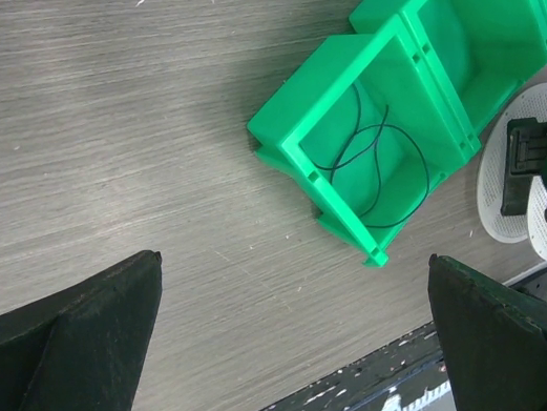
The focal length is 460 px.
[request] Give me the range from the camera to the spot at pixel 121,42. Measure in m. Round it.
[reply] 0.29 m
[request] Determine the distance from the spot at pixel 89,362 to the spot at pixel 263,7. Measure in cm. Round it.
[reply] 29 cm
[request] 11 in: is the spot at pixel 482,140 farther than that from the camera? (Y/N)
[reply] Y
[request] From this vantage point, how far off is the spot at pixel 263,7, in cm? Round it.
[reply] 33 cm
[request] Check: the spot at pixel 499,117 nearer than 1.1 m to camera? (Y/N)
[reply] Y
